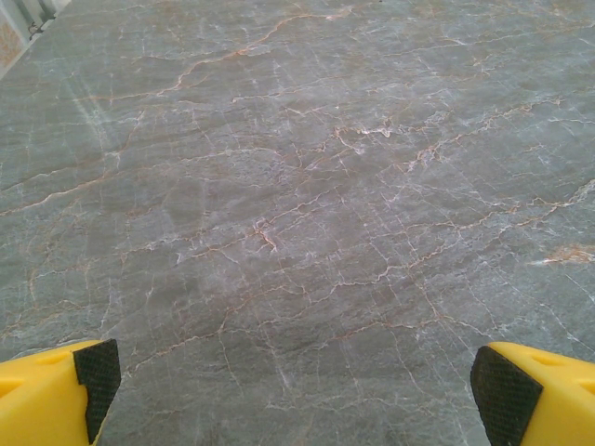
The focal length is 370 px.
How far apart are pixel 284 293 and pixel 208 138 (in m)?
0.123

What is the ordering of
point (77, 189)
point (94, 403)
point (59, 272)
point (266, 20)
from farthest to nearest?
point (266, 20) > point (77, 189) > point (59, 272) > point (94, 403)

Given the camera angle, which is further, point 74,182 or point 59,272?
point 74,182

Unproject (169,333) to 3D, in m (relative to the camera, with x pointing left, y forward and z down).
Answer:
(0.055, 0.163, 0.049)

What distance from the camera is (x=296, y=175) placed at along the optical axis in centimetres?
21.8

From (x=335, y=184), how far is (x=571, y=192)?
0.435 feet

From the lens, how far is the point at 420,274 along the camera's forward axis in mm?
177

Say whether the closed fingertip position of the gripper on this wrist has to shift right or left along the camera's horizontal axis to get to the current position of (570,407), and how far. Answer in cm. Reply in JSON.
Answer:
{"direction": "right", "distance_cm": 4.7}

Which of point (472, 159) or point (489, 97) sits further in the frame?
point (489, 97)

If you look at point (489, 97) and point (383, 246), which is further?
point (489, 97)

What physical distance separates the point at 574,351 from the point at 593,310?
0.97 inches

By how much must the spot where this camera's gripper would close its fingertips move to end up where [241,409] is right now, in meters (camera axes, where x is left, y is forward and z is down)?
(0.022, 0.050, 0.039)

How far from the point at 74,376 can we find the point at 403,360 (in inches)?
4.82

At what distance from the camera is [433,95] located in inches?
10.28

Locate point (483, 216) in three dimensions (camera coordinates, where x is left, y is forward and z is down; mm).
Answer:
(-103, 196, -4)

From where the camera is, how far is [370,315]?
0.542ft

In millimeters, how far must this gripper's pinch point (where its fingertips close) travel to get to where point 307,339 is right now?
68

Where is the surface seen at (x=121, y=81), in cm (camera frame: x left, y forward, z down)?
(13.5, 28.5, -11.2)

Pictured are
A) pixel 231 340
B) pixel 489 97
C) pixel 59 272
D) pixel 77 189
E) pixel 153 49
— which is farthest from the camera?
pixel 153 49

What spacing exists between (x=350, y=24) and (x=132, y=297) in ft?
0.965

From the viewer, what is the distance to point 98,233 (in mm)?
197

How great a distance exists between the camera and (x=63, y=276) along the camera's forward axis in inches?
7.17

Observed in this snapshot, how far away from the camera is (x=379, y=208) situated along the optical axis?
0.202 meters

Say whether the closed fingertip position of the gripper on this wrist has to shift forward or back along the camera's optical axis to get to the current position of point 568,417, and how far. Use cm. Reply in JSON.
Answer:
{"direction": "back", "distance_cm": 3.0}

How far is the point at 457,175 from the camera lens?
214 millimetres

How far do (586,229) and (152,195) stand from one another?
0.777 ft

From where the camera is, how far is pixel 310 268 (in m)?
0.180
